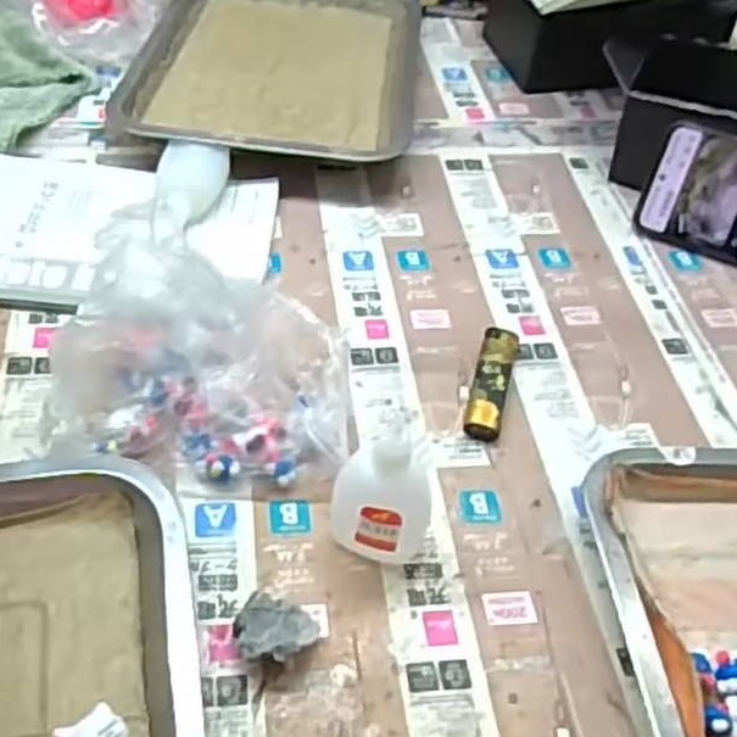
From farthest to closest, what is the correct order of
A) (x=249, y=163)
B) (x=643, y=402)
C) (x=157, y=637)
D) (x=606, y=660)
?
(x=249, y=163) > (x=643, y=402) > (x=606, y=660) > (x=157, y=637)

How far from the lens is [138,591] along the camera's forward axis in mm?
389

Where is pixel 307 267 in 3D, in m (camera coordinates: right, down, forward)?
(-0.038, -0.063, 0.553)

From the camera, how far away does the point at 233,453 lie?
439 mm

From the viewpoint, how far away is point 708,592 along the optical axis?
0.426m

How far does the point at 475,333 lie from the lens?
528 mm

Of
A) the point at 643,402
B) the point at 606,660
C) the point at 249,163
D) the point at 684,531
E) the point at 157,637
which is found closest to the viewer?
the point at 157,637

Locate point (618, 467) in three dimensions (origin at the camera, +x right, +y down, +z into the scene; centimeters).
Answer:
(12.3, 4.9, 44.8)

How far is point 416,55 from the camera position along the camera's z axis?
28.92 inches

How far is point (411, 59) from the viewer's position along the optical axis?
73.0 centimetres

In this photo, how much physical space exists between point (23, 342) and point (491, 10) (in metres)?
0.488

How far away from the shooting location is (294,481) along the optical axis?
44.0 centimetres

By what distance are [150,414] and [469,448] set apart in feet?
0.544

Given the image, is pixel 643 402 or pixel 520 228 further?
pixel 520 228

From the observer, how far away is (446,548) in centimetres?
42.8

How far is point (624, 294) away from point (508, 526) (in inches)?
7.88

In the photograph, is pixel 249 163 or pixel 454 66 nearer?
pixel 249 163

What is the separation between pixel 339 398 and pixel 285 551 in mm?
76

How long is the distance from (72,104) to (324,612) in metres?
0.439

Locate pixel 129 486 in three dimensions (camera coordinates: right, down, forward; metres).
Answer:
(-0.111, 0.055, 0.408)

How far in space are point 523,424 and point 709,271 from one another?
0.197 metres

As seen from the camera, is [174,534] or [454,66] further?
[454,66]

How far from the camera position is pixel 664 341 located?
544 mm
